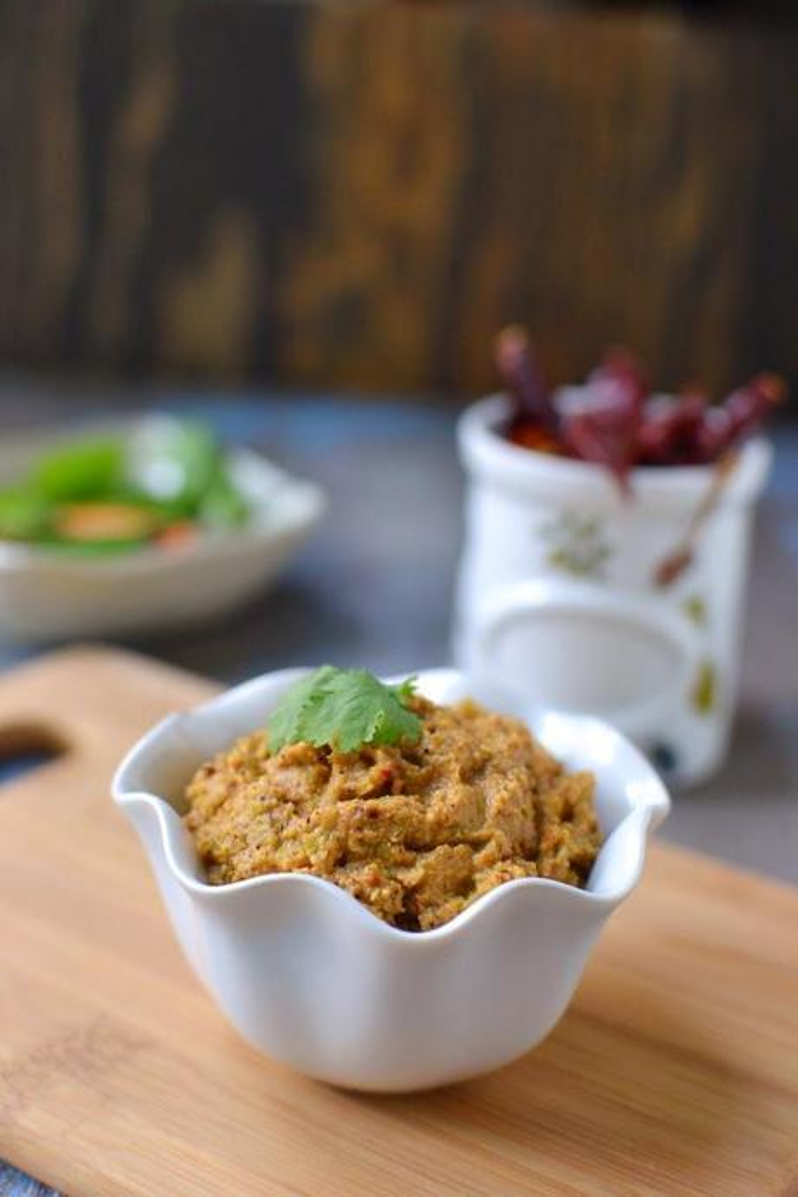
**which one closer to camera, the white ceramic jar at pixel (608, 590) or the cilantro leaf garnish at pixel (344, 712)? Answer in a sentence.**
Of the cilantro leaf garnish at pixel (344, 712) and the white ceramic jar at pixel (608, 590), the one nearer the lens is the cilantro leaf garnish.

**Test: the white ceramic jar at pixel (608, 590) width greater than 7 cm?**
Yes

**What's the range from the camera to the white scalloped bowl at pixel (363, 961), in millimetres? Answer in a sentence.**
The estimated depth of the white scalloped bowl at pixel (363, 961) from the camera is 461 mm.

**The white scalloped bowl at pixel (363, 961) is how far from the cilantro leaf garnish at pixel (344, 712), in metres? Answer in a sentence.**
As the crow flies, the cilantro leaf garnish at pixel (344, 712) to the white scalloped bowl at pixel (363, 961) is 0.054 m.

